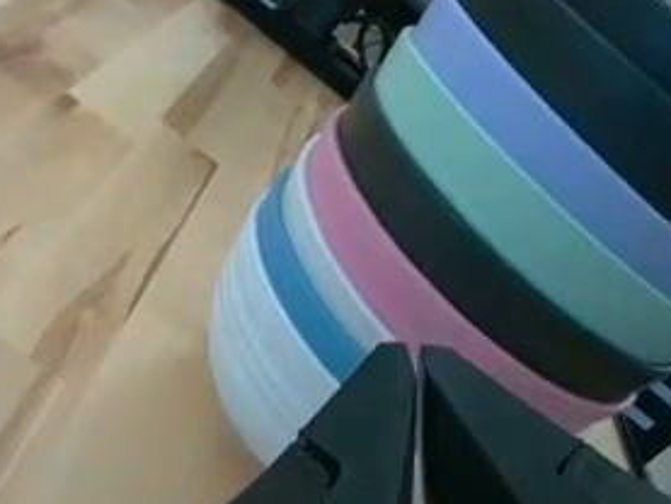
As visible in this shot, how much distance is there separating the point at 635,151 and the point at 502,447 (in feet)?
0.380

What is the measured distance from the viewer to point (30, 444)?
0.208m

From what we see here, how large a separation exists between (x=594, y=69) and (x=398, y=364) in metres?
0.102

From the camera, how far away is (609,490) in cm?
6.5

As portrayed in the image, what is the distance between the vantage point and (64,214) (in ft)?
0.888

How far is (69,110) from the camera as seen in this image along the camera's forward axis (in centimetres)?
31.0

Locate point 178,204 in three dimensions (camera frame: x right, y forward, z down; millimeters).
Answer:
(-63, 314, -19)

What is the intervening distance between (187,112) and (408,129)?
7.70 inches

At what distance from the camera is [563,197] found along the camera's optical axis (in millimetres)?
175

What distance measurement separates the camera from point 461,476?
0.080m

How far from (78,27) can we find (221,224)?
116mm

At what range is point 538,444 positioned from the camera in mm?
74

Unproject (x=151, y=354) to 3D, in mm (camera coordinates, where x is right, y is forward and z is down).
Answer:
(-59, 254, 33)

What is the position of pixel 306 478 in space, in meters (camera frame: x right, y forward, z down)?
(-0.002, 0.068, 0.019)

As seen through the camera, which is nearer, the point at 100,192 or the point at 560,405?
the point at 560,405

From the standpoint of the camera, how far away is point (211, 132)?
0.366 metres

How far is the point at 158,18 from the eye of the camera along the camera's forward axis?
40.9 centimetres

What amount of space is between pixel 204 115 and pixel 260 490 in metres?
0.322

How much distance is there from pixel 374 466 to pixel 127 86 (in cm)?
30.9
